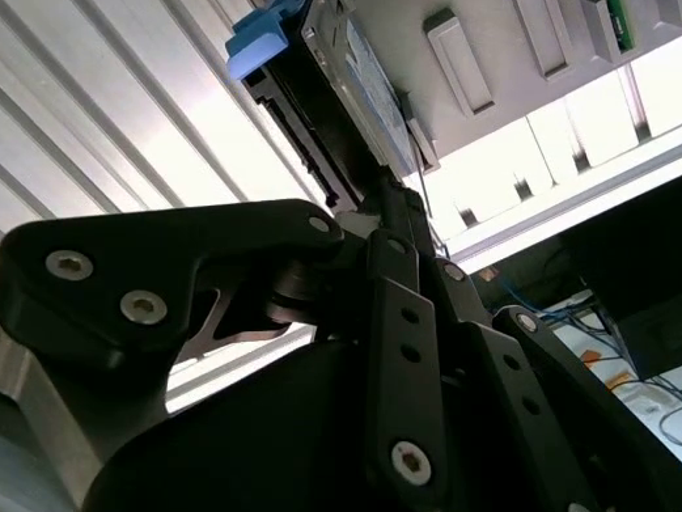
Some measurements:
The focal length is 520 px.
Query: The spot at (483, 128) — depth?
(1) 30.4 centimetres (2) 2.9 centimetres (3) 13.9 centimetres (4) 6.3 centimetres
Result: (1) 30.4 centimetres
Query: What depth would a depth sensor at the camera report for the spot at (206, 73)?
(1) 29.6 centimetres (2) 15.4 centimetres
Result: (1) 29.6 centimetres
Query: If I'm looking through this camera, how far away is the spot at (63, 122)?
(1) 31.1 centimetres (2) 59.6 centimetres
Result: (1) 31.1 centimetres
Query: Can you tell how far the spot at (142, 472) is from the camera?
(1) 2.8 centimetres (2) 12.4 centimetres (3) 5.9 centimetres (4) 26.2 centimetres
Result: (3) 5.9 centimetres
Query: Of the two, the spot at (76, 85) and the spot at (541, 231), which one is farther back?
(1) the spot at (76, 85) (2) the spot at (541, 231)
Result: (2) the spot at (541, 231)
